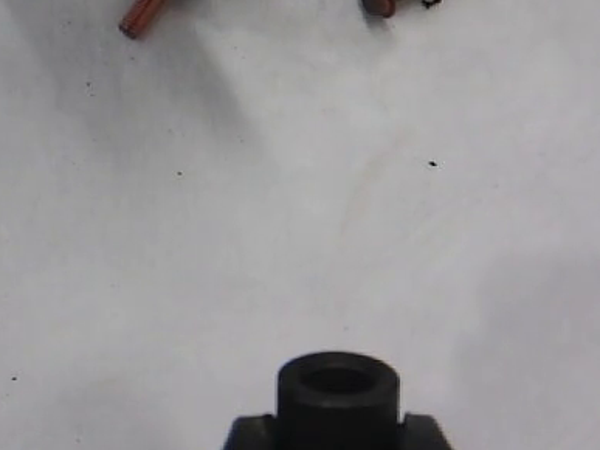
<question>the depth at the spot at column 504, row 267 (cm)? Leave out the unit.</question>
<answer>35.7</answer>
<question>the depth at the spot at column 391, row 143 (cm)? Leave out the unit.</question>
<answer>35.1</answer>
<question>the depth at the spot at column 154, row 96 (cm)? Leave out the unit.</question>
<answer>33.6</answer>
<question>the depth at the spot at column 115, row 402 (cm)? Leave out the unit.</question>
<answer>32.9</answer>
